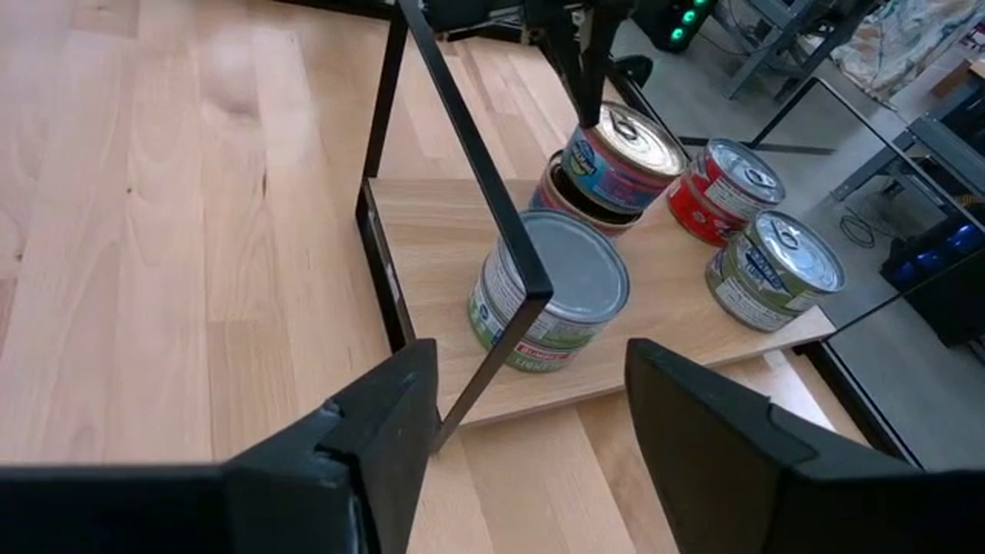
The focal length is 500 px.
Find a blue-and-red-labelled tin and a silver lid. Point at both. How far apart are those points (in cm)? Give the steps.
Blue-and-red-labelled tin: pixel (624, 160), depth ≈ 33.9 cm
Silver lid: pixel (579, 256), depth ≈ 30.7 cm
Offset in the image plane ≈ 7.5 cm
Depth offset = 33.9 - 30.7 = 3.2 cm
Distance = √(offset in the image plane² + depth offset²) = √(7.5² + 3.2²) = 8.2 cm
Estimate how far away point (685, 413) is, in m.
0.086
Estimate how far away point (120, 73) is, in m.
0.411
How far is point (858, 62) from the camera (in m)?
3.498
